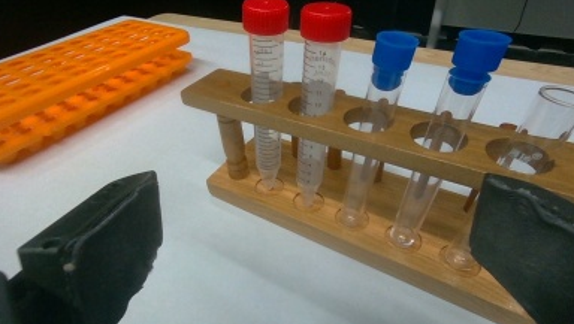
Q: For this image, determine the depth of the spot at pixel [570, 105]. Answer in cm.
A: approx. 10.9 centimetres
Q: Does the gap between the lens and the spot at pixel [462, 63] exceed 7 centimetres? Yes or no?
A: yes
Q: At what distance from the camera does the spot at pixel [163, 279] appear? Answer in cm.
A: approx. 18.8 centimetres
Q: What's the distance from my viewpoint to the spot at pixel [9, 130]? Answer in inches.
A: approx. 11.0 inches
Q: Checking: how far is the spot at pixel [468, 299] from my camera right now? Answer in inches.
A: approx. 6.3 inches
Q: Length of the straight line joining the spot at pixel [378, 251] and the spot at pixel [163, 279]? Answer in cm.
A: approx. 12.5 centimetres
